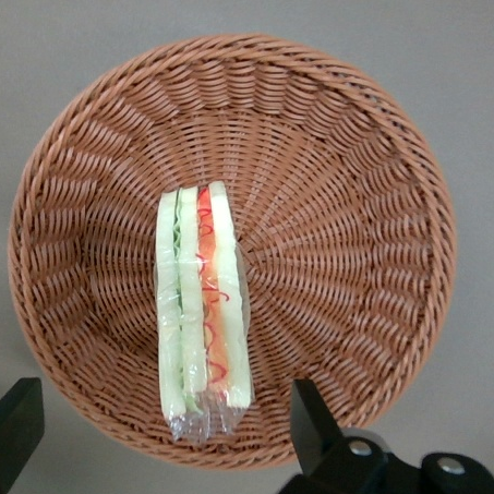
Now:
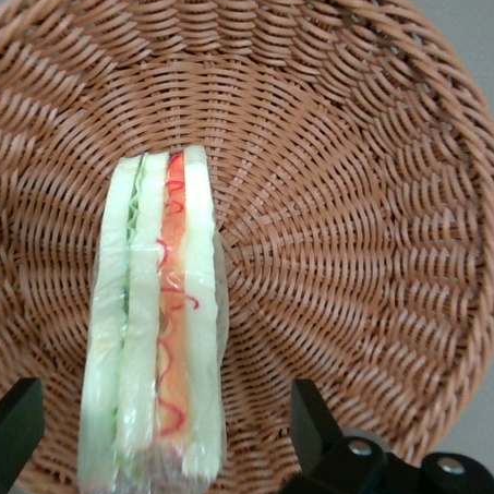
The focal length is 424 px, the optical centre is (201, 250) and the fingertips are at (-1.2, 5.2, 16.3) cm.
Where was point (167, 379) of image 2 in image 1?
[212, 348]
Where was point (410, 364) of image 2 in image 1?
[387, 330]
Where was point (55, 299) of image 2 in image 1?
[118, 299]
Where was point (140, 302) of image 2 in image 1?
[189, 299]
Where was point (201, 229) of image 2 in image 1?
[226, 245]
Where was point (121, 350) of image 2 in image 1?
[181, 331]
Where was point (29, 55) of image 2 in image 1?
[95, 127]
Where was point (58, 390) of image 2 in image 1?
[125, 366]
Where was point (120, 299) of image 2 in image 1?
[176, 298]
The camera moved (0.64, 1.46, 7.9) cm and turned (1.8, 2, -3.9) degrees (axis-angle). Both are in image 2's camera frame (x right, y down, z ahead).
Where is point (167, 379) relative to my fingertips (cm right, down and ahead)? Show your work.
Match in image 1: (212, 348)
Lens distortion: small
With the camera's turn undone = (212, 348) rotated by (-1.8, -2, 3.9) degrees = (190, 362)
Shift in x = 190 - 167 = 23 px
Pixels from centre = 190 - 201 = -11 px
Depth = (focal length * move right - pixels from centre * move ahead) / shift = (424 * 0.64 - (-11) * 7.9) / 23 = (271.36 - (-86.9)) / 23 = 358.26 / 23 = 15.6 cm
Right of the camera = (x - centre x) * depth / focal length = (167 - 201) * 15.6 / 424 = -1.3 cm
Down from the camera = (y - centre y) * depth / focal length = (379 - 250) * 15.6 / 424 = 4.7 cm
From the fingertips = (right, down, depth) - fingertips = (-1.3, 4.7, 15.6) - (-1.2, 5.2, 16.3) = (-0.1, -0.5, -0.7) cm
Between the fingers? yes
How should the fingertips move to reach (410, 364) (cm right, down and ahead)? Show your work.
Match in image 1: (387, 330)
Lens distortion: small
With the camera's turn undone = (387, 330) rotated by (-1.8, -2, 3.9) degrees = (365, 355)
Shift in x = 365 - 410 = -45 px
Pixels from centre = 365 - 201 = 164 px
Depth = (focal length * move right - pixels from centre * move ahead) / shift = (424 * 0.64 - 164 * 7.9) / (-45) = (271.36 - 1295.6) / (-45) = -1024.24 / (-45) = 22.8 cm
Right of the camera = (x - centre x) * depth / focal length = (410 - 201) * 22.8 / 424 = 11.2 cm
Down from the camera = (y - centre y) * depth / focal length = (364 - 250) * 22.8 / 424 = 6.1 cm
From the fingertips = (right, down, depth) - fingertips = (11.2, 6.1, 22.8) - (-1.2, 5.2, 16.3) = (12.4, 0.9, 6.5) cm
Between the fingers? no
